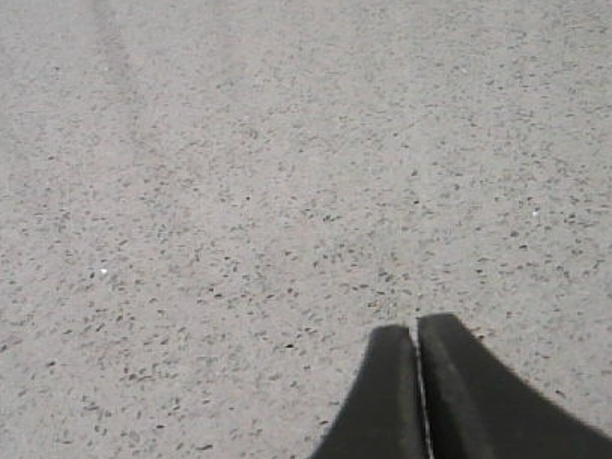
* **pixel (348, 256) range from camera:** 24.5 cm.
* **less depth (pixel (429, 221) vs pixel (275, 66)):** Pixel (429, 221).
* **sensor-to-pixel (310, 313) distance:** 22.6 cm.
